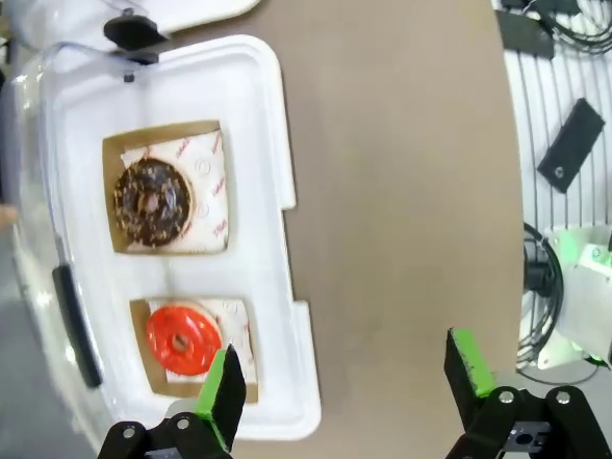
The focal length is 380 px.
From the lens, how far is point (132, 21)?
0.310m

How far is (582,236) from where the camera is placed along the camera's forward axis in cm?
48.2

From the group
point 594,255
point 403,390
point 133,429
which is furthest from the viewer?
point 594,255

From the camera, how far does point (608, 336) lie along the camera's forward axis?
14.04 inches

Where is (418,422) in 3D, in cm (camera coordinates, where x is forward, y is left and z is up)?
(42.1, -14.4, -24.4)

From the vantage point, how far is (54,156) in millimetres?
397

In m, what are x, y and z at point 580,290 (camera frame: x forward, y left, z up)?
(0.447, -0.404, -0.088)

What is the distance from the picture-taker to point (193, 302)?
1.317ft

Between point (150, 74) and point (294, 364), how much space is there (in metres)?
0.361

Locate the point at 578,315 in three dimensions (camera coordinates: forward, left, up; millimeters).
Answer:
(439, -398, -124)

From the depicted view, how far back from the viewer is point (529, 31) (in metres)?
0.439

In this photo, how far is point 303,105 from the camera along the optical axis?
0.372 meters

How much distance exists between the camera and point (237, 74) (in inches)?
14.32

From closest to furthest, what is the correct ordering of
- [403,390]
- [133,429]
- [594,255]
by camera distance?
1. [133,429]
2. [403,390]
3. [594,255]

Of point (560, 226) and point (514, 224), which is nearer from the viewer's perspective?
point (514, 224)

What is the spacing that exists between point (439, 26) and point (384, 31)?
6.1cm

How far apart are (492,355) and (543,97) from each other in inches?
15.30

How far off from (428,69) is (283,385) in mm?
386

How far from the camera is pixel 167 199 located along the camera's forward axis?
373 mm

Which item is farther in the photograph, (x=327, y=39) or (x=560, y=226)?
(x=560, y=226)

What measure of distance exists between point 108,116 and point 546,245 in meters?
0.619

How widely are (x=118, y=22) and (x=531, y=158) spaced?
1.862ft

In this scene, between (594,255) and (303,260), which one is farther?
(594,255)
